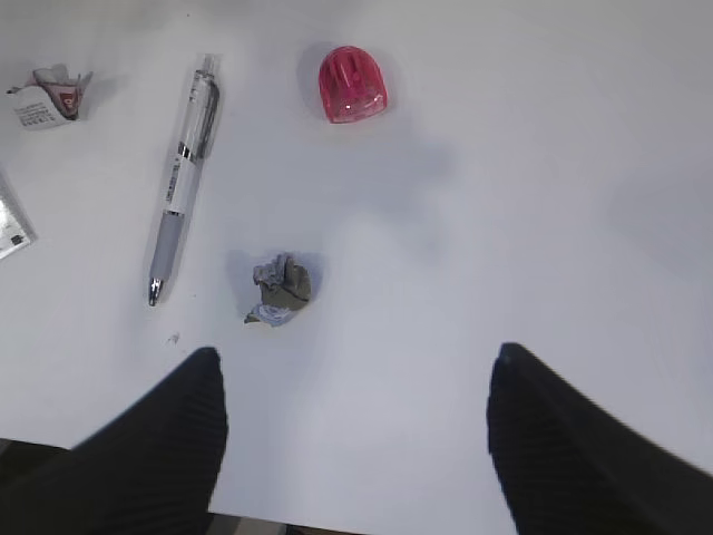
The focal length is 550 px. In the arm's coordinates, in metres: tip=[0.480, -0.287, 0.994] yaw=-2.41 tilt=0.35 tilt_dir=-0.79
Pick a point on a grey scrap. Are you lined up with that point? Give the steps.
Grey scrap: at (283, 279)
Spot straight below the gripper: (352, 263)
Gap right in the image ≈ -0.039 m
Gap up in the image ≈ -0.006 m
Image right, in the arm's axes = (cos(yaw), sin(yaw)) = (cos(-2.41), sin(-2.41)) = (-0.744, -0.668)
Image up, in the arm's axes = (-sin(yaw), cos(yaw)) = (0.668, -0.744)
Move = gap right × image right + gap up × image up = -0.039 × (-0.744, -0.668) + (-0.006) × (0.668, -0.744) = (0.025, 0.031) m
New position = tip + move = (0.480, -0.287) + (0.025, 0.031) = (0.505, -0.256) m
Length of the move = √(0.025² + 0.031²) = 0.040 m
Lined up (within 0.02 m)? 0.040 ≥ 0.02, so no
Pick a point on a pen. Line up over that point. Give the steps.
Pen: at (204, 95)
Spot straight below the gripper: (352, 263)
Gap right in the image ≈ -0.087 m
Gap up in the image ≈ 0.098 m
Image right, in the arm's axes = (cos(yaw), sin(yaw)) = (cos(-2.41), sin(-2.41)) = (-0.744, -0.668)
Image up, in the arm's axes = (-sin(yaw), cos(yaw)) = (0.668, -0.744)
Move = gap right × image right + gap up × image up = -0.087 × (-0.744, -0.668) + 0.098 × (0.668, -0.744) = (0.130, -0.015) m
New position = tip + move = (0.480, -0.287) + (0.130, -0.015) = (0.610, -0.302) m
Length of the move = √(0.130² + (-0.015)²) = 0.131 m
Lined up already (within 0.02 m)? 0.131 ≥ 0.02, so no
